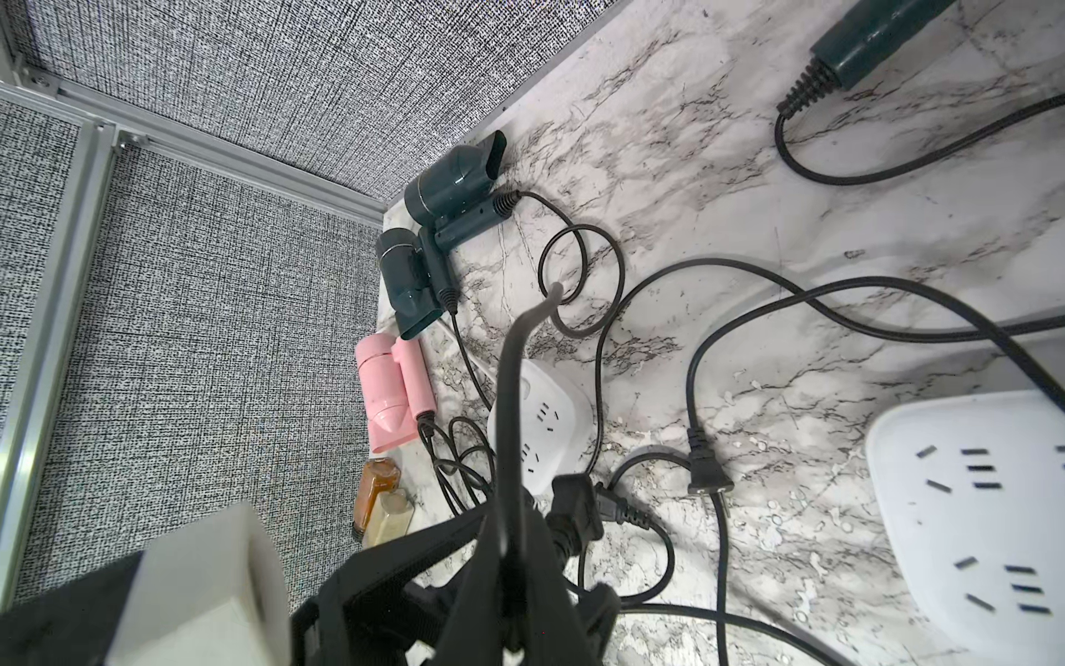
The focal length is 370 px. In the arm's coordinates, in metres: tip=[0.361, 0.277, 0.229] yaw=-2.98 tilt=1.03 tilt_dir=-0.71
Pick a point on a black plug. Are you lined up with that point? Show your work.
Black plug: pixel (711, 482)
Spot straight below the gripper: (767, 473)
Offset right in the picture ≈ -0.028 m
Offset up in the picture ≈ -0.006 m
Picture right, in the arm's axes = (cos(yaw), sin(yaw)) = (cos(-2.98), sin(-2.98)) = (-0.987, -0.161)
Picture up, in the arm's axes = (-sin(yaw), cos(yaw)) = (0.161, -0.987)
Move = offset right · picture right + offset up · picture up = -0.028 · (-0.987, -0.161) + (-0.006) · (0.161, -0.987) = (0.027, 0.010) m
Target = tip + move = (0.361, 0.277) + (0.027, 0.010) = (0.388, 0.287) m
Length of the move = √(0.027² + 0.010²) = 0.029 m
Lined up (within 0.02 m)? 0.029 ≥ 0.02, so no
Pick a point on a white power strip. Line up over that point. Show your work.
White power strip: pixel (556, 408)
Spot straight below the gripper: (767, 473)
Offset right in the picture ≈ -0.149 m
Offset up in the picture ≈ 0.042 m
Picture right, in the arm's axes = (cos(yaw), sin(yaw)) = (cos(-2.98), sin(-2.98)) = (-0.987, -0.161)
Picture up, in the arm's axes = (-sin(yaw), cos(yaw)) = (0.161, -0.987)
Move = offset right · picture right + offset up · picture up = -0.149 · (-0.987, -0.161) + 0.042 · (0.161, -0.987) = (0.154, -0.017) m
Target = tip + move = (0.361, 0.277) + (0.154, -0.017) = (0.515, 0.260) m
Length of the move = √(0.154² + (-0.017)²) = 0.155 m
Lined up before moving (within 0.02 m)? 0.155 ≥ 0.02, so no
